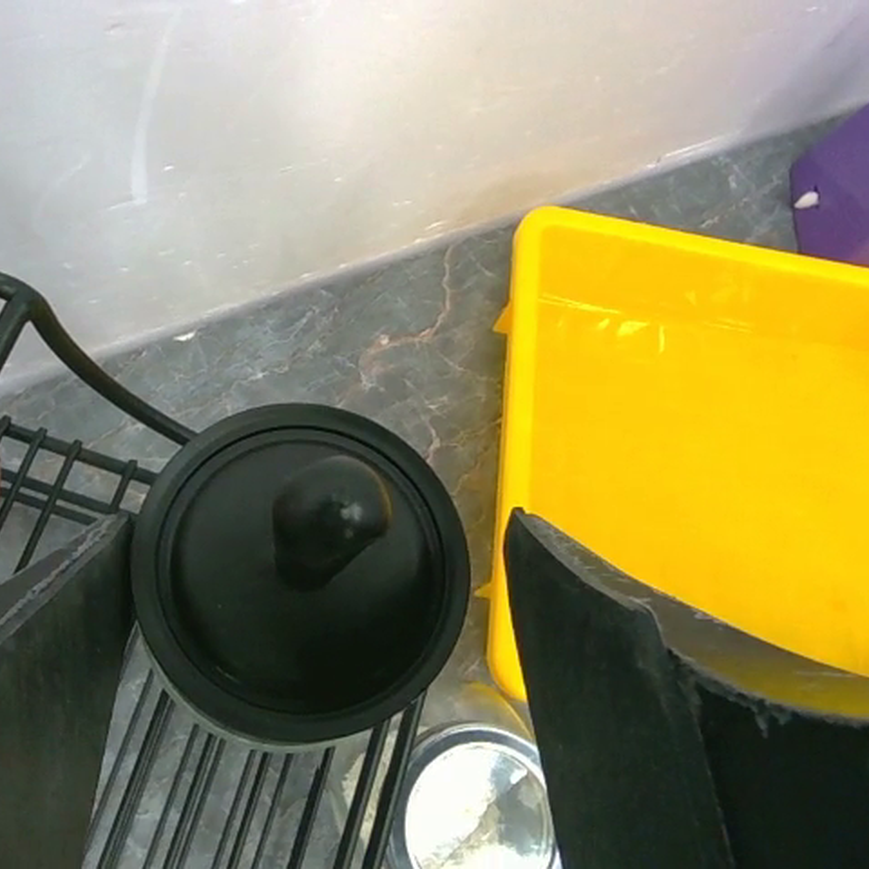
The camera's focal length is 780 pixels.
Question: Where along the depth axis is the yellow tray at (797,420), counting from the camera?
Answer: 44.7cm

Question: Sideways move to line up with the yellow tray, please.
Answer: Right 27.1cm

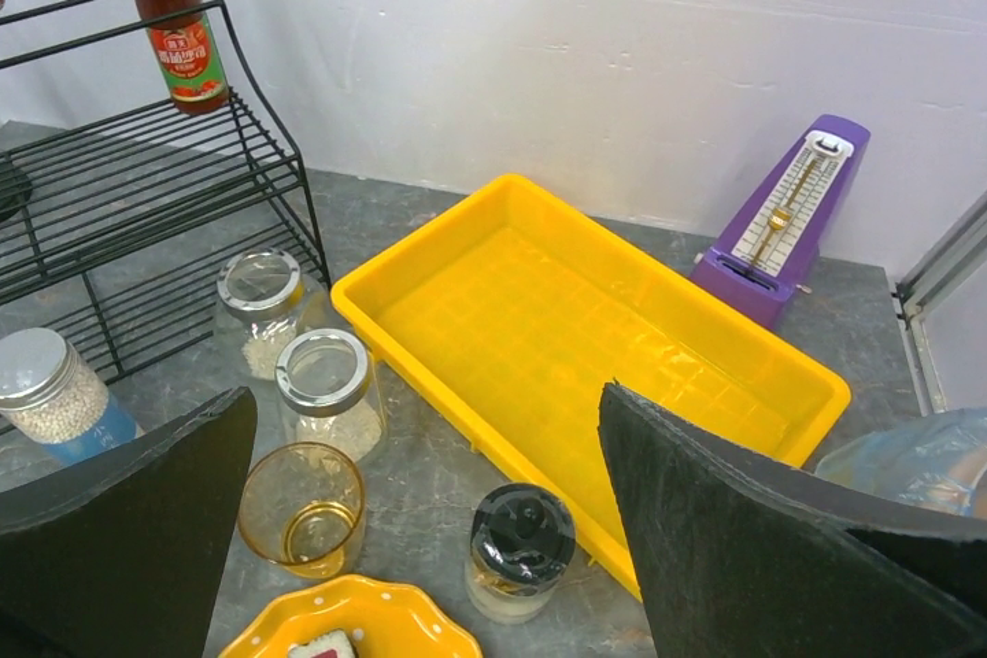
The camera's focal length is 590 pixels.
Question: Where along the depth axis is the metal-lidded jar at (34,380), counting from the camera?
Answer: 37.3cm

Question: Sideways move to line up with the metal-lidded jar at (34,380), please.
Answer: Left 25.0cm

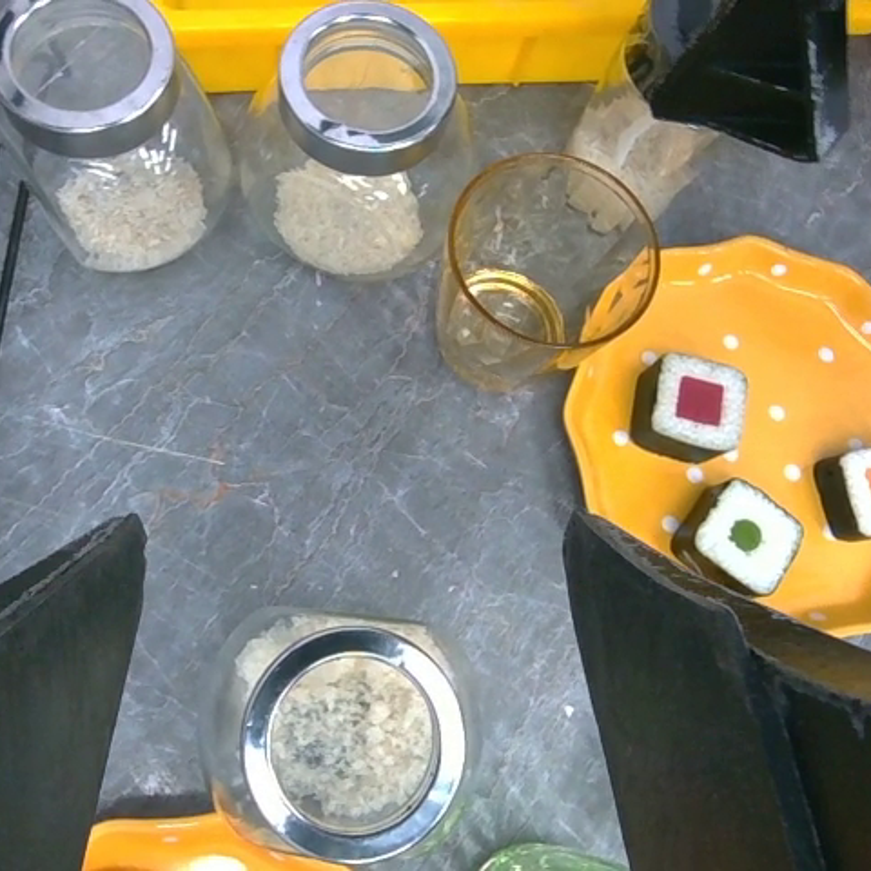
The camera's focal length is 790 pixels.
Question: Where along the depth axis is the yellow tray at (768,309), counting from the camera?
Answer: 39.2cm

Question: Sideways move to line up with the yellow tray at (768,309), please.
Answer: Right 20.6cm

